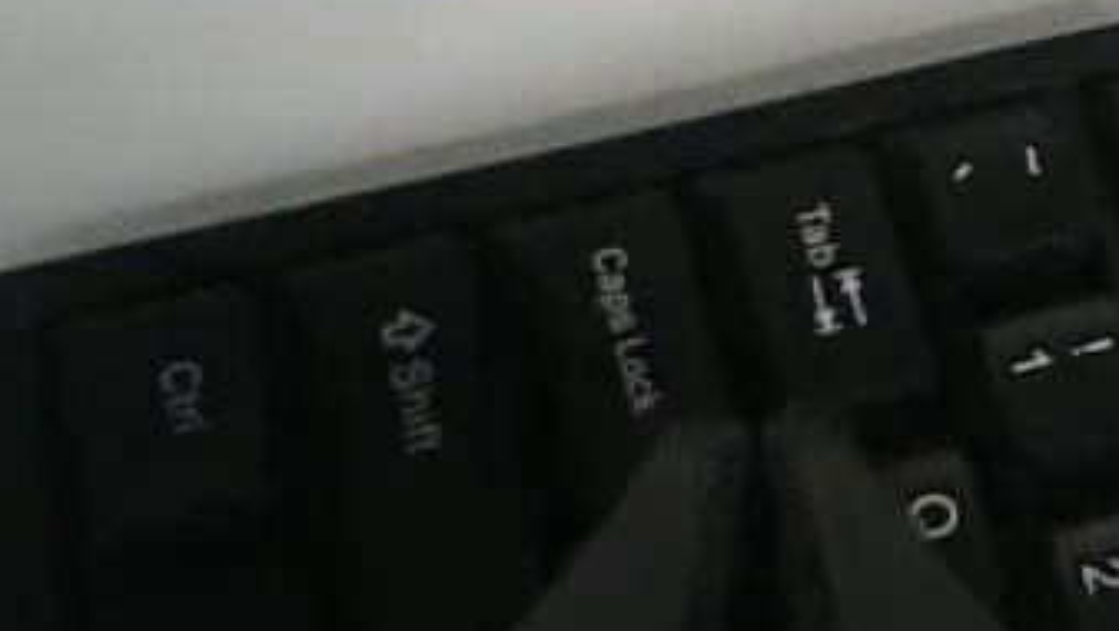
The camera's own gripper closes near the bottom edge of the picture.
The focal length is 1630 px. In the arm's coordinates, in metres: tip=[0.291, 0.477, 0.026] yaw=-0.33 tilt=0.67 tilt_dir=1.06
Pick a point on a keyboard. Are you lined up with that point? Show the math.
Keyboard: pixel (503, 353)
Going straight down, the gripper lands at: (686, 624)
Error right in the picture ≈ -0.019 m
Error up in the picture ≈ 0.022 m
Picture right, in the arm's axes = (cos(yaw), sin(yaw)) = (cos(-0.33), sin(-0.33)) = (0.946, -0.324)
Picture up, in the arm's axes = (-sin(yaw), cos(yaw)) = (0.324, 0.946)
Move = error right × picture right + error up × picture up = -0.019 × (0.946, -0.324) + 0.022 × (0.324, 0.946) = (-0.011, 0.027) m
Target = tip + move = (0.291, 0.477) + (-0.011, 0.027) = (0.280, 0.504) m
Distance to move = √((-0.011)² + 0.027²) = 0.029 m
Lined up (within 0.02 m)? 0.029 ≥ 0.02, so no
